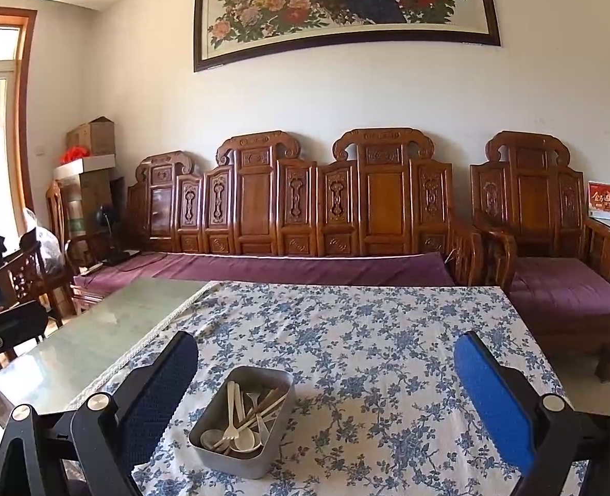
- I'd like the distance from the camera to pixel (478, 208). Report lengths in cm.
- Depth: 144.0 centimetres.
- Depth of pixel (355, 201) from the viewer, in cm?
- Around 161.7 centimetres.
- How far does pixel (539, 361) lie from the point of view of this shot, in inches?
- Approximately 20.3 inches.
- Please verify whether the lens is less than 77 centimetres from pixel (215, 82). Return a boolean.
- false
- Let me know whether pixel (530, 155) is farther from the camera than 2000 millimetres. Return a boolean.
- false
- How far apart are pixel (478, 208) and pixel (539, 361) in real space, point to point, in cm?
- It's about 109.7 centimetres.
